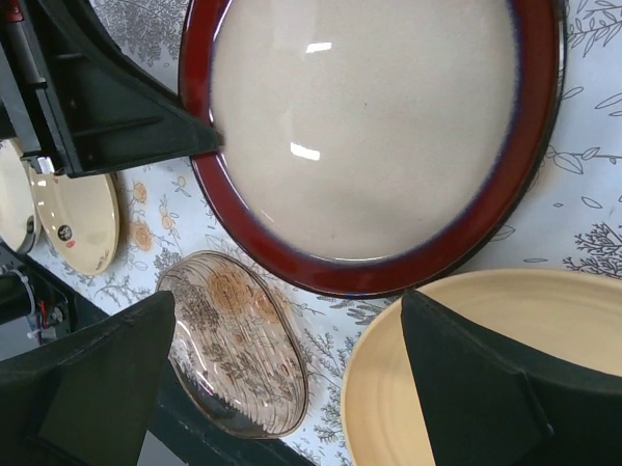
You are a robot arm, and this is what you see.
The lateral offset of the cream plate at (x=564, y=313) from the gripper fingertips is 112 millimetres to the right.
